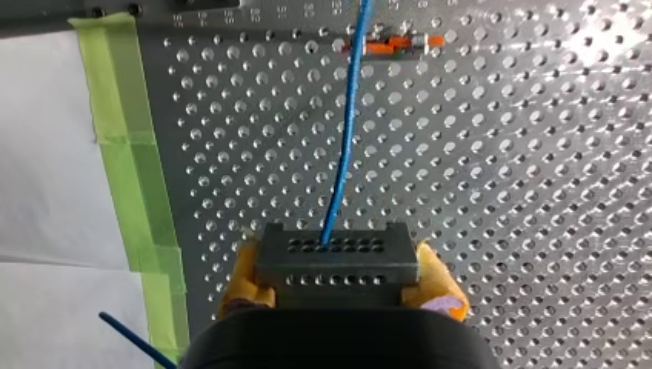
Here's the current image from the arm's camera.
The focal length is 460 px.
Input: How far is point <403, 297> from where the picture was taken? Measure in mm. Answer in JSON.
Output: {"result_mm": 119}
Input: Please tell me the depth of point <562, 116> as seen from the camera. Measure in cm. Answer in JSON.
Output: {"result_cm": 33.7}
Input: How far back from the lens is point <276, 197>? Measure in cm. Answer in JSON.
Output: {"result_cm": 38.3}
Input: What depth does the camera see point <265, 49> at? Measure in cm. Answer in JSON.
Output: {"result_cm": 34.6}
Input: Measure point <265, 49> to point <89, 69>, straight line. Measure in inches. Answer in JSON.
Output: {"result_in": 5.7}
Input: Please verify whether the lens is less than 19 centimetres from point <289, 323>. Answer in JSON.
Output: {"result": true}
